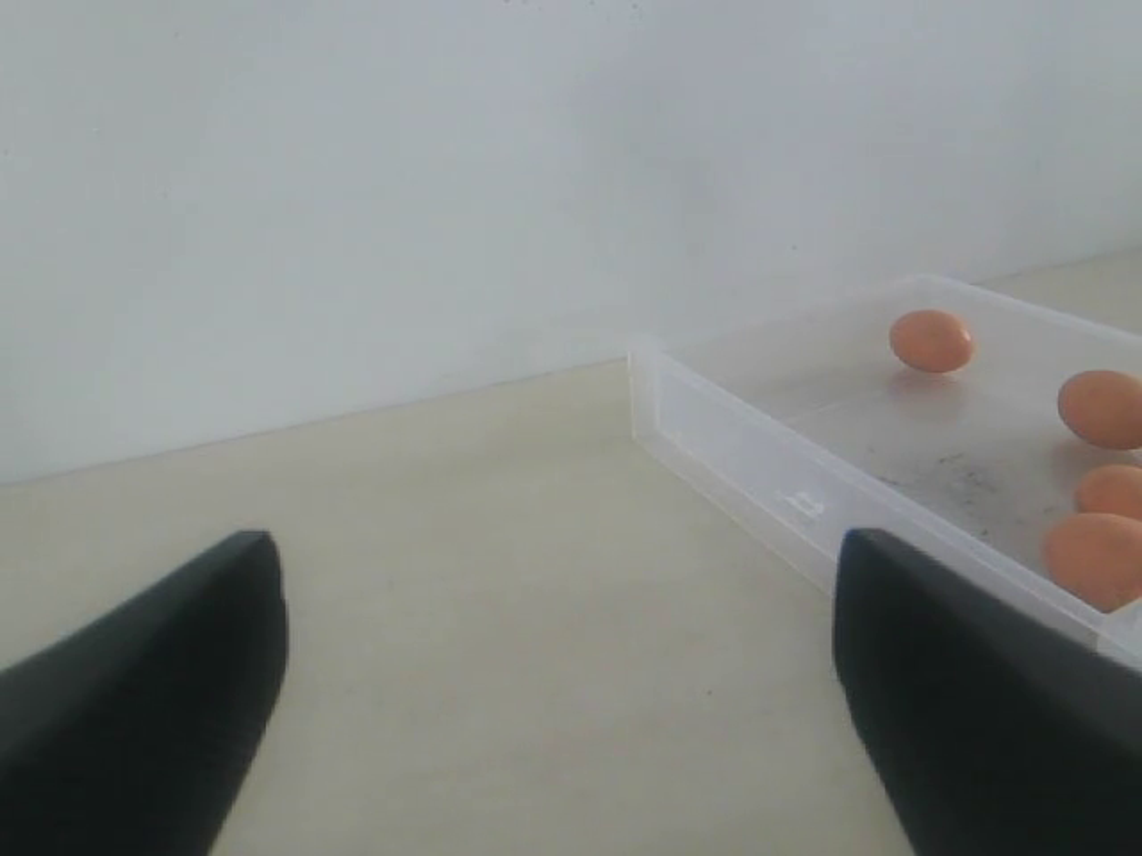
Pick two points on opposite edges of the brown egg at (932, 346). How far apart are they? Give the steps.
Actual size: about 4.0 cm
Edge pixels: (932, 311), (932, 371)
Apparent size = 371 - 311 = 60 px
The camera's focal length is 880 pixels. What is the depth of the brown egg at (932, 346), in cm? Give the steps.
Distance from the camera = focal length * actual size / apparent size = 880 * 4.0 / 60 = 58.7 cm
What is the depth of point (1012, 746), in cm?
7.6
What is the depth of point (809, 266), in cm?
71.6
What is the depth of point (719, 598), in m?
0.437
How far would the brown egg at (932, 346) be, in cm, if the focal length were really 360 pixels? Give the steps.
Distance from the camera = focal length * actual size / apparent size = 360 * 4.0 / 60 = 24.0 cm
